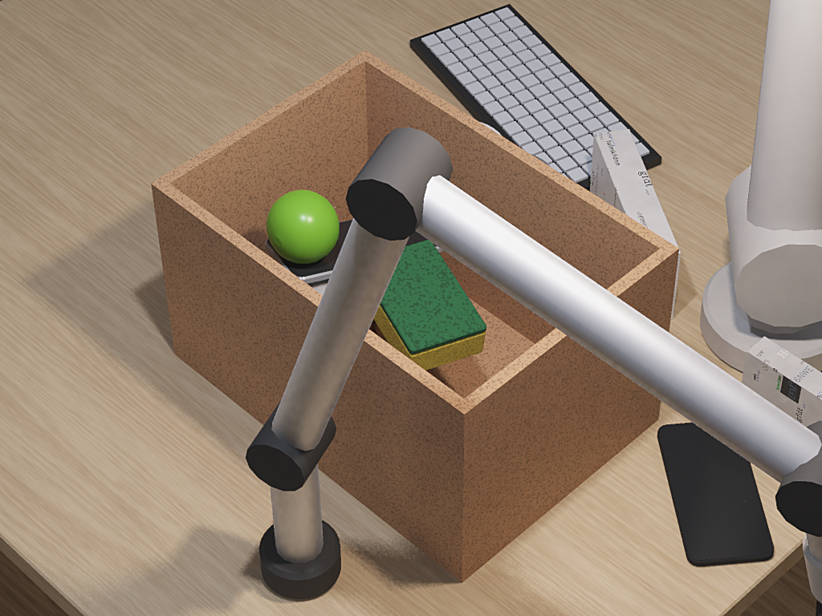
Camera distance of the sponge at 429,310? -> 1.75 m
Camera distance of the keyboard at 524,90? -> 2.14 m
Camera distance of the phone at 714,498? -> 1.76 m
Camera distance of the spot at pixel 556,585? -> 1.71 m
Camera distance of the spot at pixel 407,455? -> 1.66 m
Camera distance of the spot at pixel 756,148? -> 1.74 m
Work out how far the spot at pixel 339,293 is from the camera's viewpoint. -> 1.42 m
